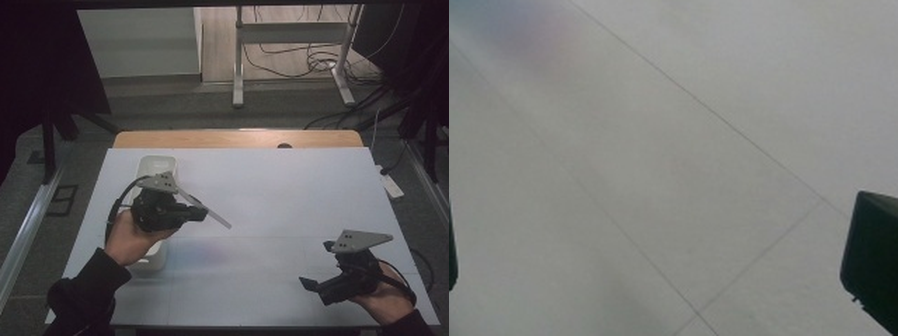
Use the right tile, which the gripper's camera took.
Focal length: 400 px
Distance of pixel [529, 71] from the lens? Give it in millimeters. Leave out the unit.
263

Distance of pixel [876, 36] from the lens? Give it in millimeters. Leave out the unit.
294

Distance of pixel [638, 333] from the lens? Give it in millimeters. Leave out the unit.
182

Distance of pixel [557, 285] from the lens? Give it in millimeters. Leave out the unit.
189

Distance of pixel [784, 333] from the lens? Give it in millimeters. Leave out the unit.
187

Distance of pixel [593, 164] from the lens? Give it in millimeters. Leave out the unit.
227

